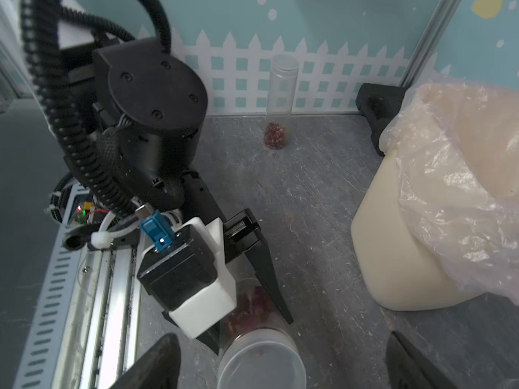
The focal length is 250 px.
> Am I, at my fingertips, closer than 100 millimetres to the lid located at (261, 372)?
yes
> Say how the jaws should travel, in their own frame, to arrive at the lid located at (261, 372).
15 millimetres left, 60 millimetres down, 31 millimetres forward
